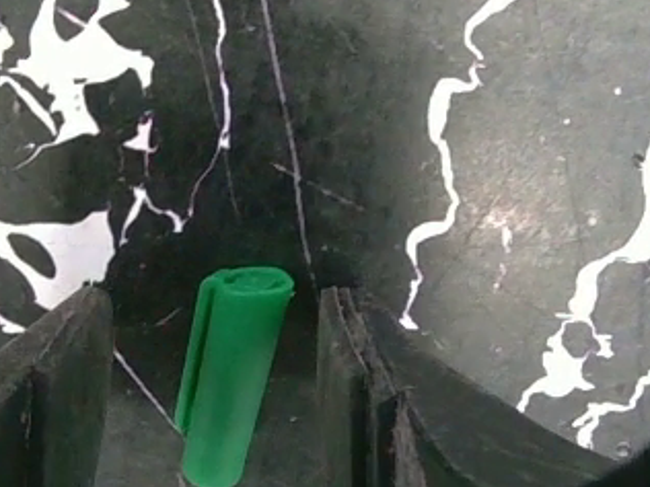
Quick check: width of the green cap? 14 millimeters
